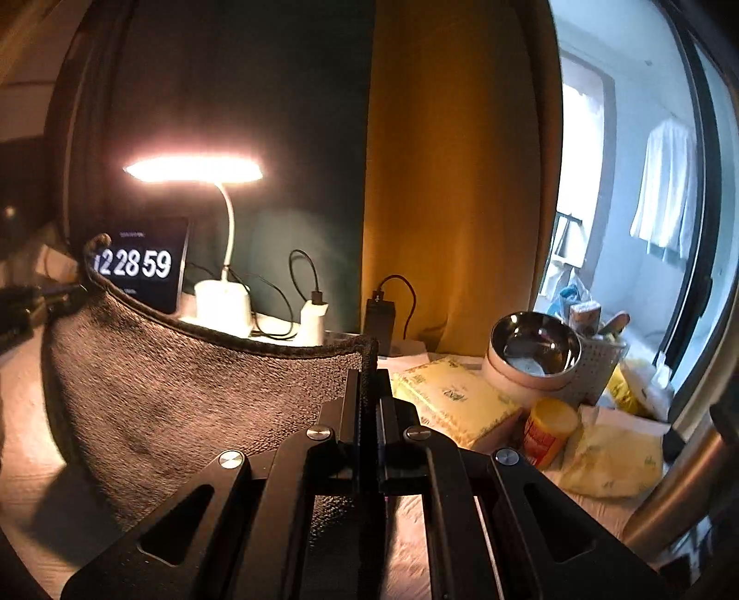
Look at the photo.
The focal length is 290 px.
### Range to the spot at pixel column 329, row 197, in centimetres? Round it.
about 37 centimetres

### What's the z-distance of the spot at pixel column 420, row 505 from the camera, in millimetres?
about 197 millimetres

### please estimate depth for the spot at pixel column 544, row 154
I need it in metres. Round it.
about 0.28 metres

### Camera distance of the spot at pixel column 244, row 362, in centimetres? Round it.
about 16 centimetres

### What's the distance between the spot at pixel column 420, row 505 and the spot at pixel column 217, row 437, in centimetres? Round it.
about 18 centimetres

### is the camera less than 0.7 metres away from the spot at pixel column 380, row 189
yes

